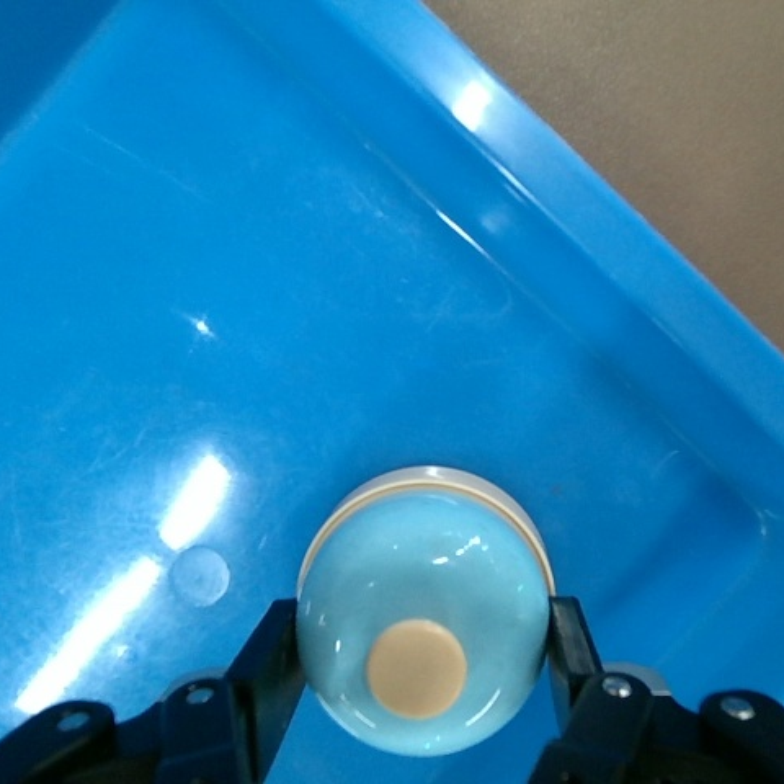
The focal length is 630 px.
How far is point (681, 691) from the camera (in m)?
0.167
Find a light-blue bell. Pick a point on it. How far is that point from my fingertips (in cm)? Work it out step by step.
Where the fingertips would meet: at (424, 624), depth: about 16.4 cm
Light-blue bell: at (422, 629), depth: about 12.5 cm
Forward = object depth - fingertip depth = 12.5 - 16.4 = -3.9 cm
Right of the fingertips: about 0.2 cm
Down from the fingertips: about -1.3 cm
Distance = sqrt(forward^2 + right^2 + down^2) = sqrt((-3.9)^2 + 0.2^2 + (-1.3)^2) = 4.1 cm
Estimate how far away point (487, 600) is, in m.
0.129
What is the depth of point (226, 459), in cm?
16.7
